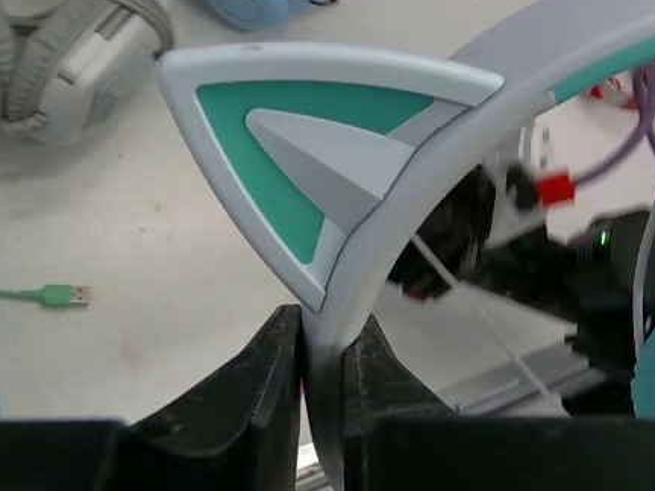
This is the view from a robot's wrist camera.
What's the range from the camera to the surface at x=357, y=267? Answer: Approximately 10.9cm.
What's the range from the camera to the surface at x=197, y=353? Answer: Approximately 44.0cm.
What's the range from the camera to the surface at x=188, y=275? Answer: Approximately 44.5cm.
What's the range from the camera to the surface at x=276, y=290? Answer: Approximately 47.2cm.
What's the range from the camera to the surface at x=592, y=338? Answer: Approximately 42.0cm.
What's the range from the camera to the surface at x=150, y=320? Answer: Approximately 43.0cm.
